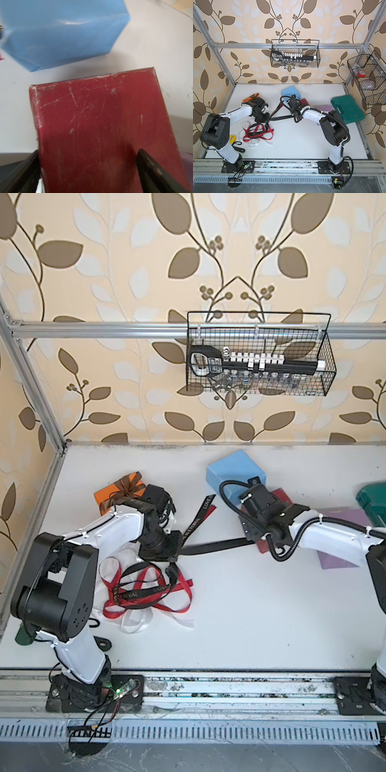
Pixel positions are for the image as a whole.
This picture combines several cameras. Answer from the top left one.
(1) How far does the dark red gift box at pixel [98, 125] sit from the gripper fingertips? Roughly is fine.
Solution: Approximately 3 cm.
